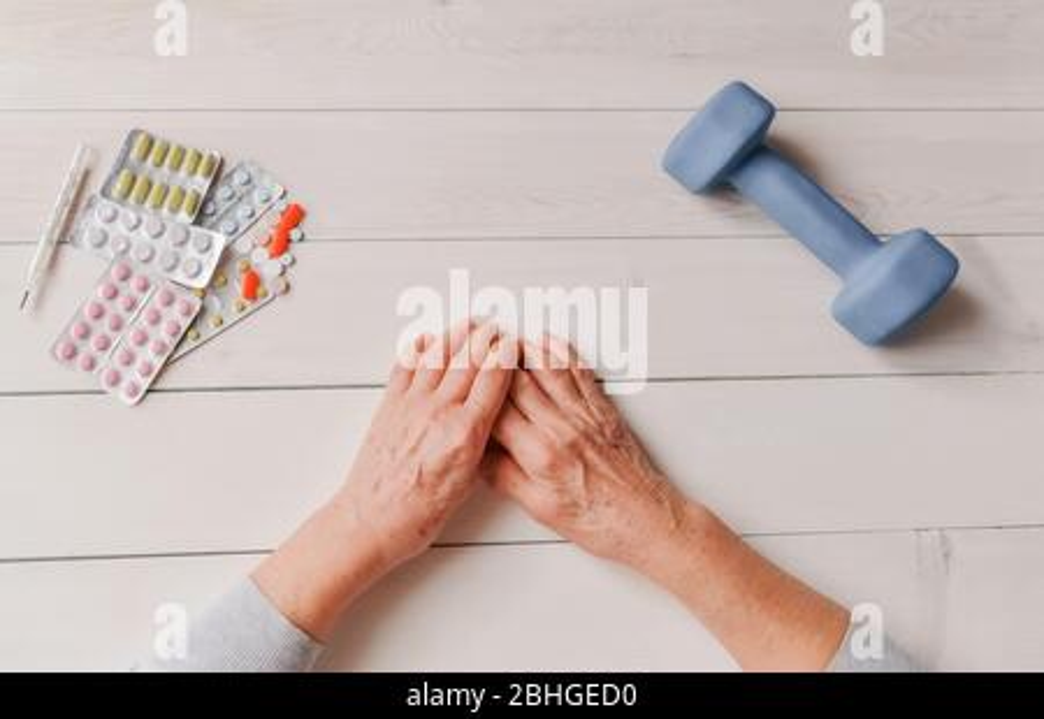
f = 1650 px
Query: Length of the blister pack of pills at (149, 242) (longest side)? Reply in plain English.
Result: 9.5 cm, roughly.
Query: Length of the blue dumbbell (longest side)? Reply in plain English.
Result: 19.9 cm, roughly.
Query: camera to the blue dumbbell distance pls
Reply in plain English.
Result: Roughly 108.7 cm from the viewpoint.
